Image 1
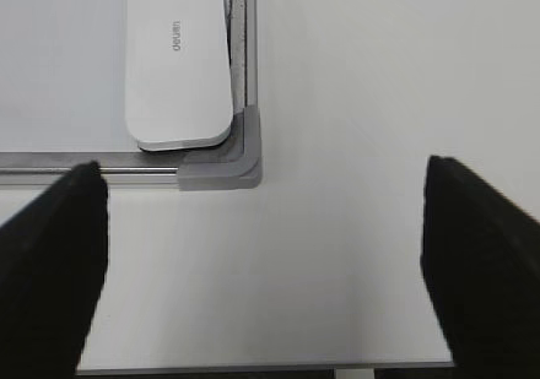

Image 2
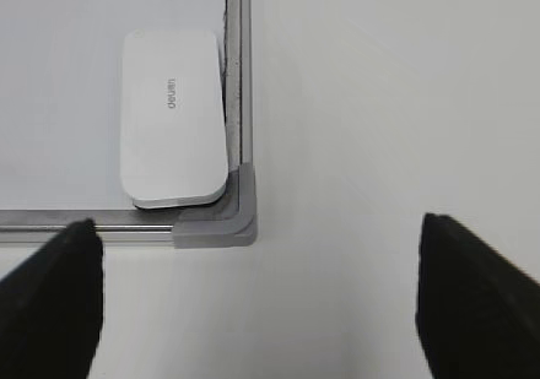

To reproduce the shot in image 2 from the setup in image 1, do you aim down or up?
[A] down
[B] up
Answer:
B
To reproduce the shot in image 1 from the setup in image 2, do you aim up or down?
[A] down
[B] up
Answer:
A
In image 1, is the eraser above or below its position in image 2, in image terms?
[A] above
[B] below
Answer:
A
